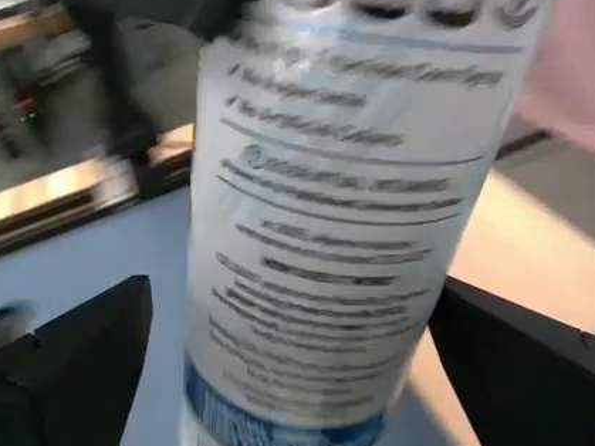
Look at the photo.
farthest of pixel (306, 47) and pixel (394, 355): Pixel (394, 355)
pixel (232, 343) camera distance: 88mm
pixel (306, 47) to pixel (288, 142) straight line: 14mm
